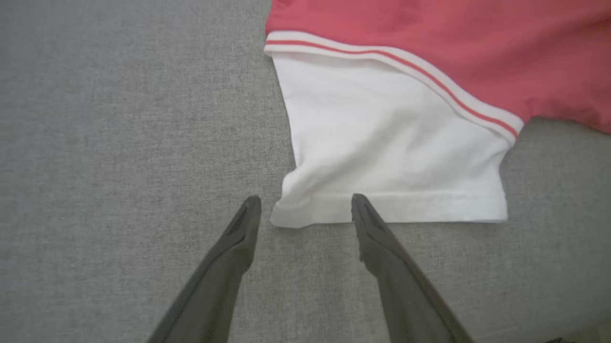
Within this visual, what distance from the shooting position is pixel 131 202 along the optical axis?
111 millimetres

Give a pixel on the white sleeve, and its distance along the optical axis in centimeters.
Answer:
[392,142], 12.3 centimeters

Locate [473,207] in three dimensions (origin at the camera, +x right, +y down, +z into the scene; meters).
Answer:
(0.093, 0.015, 0.126)

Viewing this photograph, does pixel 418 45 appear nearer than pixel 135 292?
No

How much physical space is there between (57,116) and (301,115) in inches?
5.15

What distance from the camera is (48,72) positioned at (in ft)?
0.407

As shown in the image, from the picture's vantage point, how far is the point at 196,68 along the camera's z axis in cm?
13.3

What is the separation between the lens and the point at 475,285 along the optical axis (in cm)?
12.5

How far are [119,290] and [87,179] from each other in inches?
2.21

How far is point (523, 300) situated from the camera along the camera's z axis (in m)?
0.128

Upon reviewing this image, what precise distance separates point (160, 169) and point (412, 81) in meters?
0.142

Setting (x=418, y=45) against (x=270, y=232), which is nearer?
(x=270, y=232)

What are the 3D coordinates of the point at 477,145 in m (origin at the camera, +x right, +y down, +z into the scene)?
(0.096, -0.020, 0.127)

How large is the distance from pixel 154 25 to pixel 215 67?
5.1 cm

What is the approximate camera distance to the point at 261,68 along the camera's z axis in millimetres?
137

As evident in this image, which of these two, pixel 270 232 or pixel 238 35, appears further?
pixel 238 35

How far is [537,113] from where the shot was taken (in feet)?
0.448

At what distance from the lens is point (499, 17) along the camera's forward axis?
0.163m
